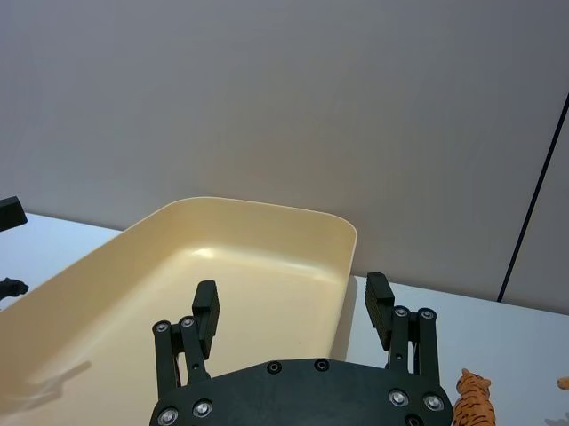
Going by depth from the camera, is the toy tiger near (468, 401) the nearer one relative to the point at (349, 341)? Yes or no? Yes.
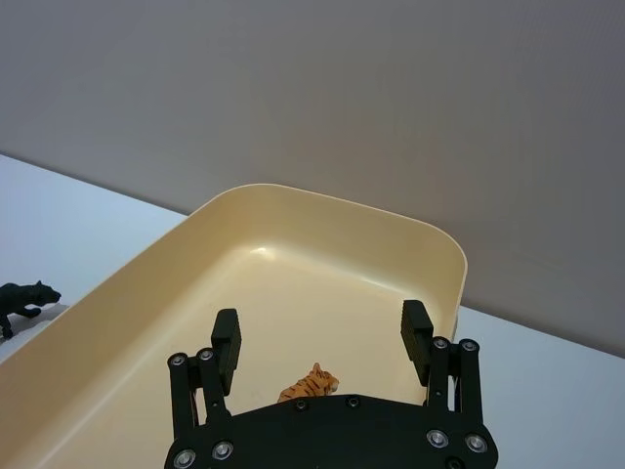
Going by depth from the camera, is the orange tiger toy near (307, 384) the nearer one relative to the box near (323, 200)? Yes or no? Yes.
